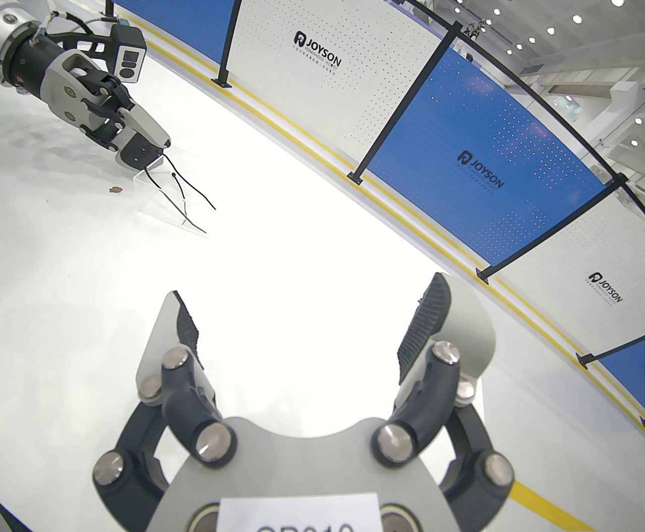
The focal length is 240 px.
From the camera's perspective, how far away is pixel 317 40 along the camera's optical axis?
4.785 ft

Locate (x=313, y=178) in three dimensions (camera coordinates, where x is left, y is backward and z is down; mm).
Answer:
(5, -527, -180)

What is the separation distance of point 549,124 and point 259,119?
1984mm

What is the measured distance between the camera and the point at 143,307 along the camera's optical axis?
0.742 feet

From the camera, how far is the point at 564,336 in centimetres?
225.9

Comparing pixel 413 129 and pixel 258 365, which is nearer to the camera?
pixel 258 365

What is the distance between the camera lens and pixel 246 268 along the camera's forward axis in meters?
0.306

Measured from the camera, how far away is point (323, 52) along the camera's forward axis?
1.496 metres

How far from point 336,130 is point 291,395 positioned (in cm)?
190.3

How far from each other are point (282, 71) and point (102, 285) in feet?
6.273

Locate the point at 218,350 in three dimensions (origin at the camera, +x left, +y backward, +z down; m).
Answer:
(0.092, -0.234, 0.084)

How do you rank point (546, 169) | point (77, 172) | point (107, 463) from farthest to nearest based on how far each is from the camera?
point (546, 169)
point (77, 172)
point (107, 463)

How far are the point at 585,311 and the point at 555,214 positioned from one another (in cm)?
107.4

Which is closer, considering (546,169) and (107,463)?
(107,463)

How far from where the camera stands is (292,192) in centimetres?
45.4

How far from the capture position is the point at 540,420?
1.396m

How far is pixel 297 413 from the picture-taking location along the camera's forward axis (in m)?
0.231

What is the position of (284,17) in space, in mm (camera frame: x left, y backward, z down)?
(189, -1413, -1500)

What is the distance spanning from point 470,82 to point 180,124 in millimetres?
1806

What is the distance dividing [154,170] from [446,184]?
2029mm

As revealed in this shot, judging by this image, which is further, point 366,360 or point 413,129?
point 413,129

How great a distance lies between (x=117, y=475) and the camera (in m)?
0.060

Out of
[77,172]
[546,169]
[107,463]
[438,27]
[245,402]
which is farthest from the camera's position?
[546,169]
